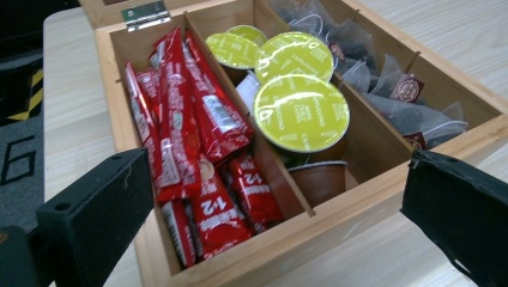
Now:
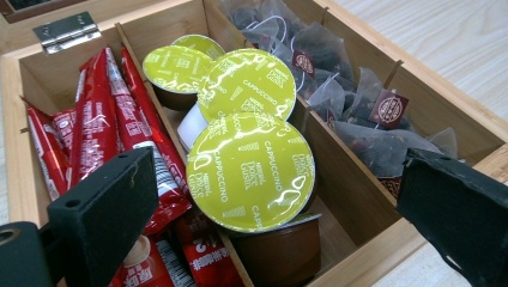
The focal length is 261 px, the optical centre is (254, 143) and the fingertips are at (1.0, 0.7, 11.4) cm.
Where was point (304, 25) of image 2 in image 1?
[337, 25]
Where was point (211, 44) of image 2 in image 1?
[258, 35]
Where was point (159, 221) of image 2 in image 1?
[223, 151]
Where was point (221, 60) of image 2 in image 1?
[274, 39]
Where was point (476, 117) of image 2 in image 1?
[478, 94]
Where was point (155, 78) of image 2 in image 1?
[215, 54]
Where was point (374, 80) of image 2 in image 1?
[396, 67]
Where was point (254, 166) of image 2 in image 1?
[304, 108]
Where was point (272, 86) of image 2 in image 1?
[315, 60]
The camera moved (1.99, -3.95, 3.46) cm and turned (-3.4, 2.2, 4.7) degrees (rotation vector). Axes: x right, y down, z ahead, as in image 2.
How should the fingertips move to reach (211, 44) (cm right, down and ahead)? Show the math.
In image 1: (258, 35)
Lens distortion: small
Corrected for the turn = (258, 35) rotated by (3.4, -2.2, -4.7) degrees = (238, 17)
Parallax in x = 238 - 211 = 27 px
Pixels from centre = 238 - 254 = -16 px
Depth = (focal length * move right - pixels from centre * move ahead) / parallax = (261 * 1.99 - (-16) * 3.46) / 27 = (519.39 - (-55.36)) / 27 = 574.75 / 27 = 21.3 cm
Right of the camera = (x - centre x) * depth / focal length = (211 - 254) * 21.3 / 261 = -3.5 cm
Down from the camera = (y - centre y) * depth / focal length = (44 - 143) * 21.3 / 261 = -8.1 cm
Offset = (right, down, depth) - fingertips = (-3.5, -8.1, 21.3) - (1.0, 0.7, 11.4) = (-4.5, -8.8, 9.9) cm
Between the fingers? no
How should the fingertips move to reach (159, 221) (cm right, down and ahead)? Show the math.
In image 1: (223, 151)
Lens distortion: small
Corrected for the turn = (223, 151) rotated by (3.4, -2.2, -4.7) degrees = (213, 138)
Parallax in y = 138 - 221 = -83 px
Pixels from centre = 138 - 143 = -5 px
Depth = (focal length * move down - pixels from centre * move ahead) / parallax = (261 * (-3.95) - (-5) * 3.46) / (-83) = (-1030.95 - (-17.3)) / (-83) = -1013.65 / (-83) = 12.2 cm
Right of the camera = (x - centre x) * depth / focal length = (159 - 254) * 12.2 / 261 = -4.4 cm
Down from the camera = (y - centre y) * depth / focal length = (221 - 143) * 12.2 / 261 = 3.6 cm
Offset = (right, down, depth) - fingertips = (-4.4, 3.6, 12.2) - (1.0, 0.7, 11.4) = (-5.4, 2.9, 0.8) cm
Between the fingers? no
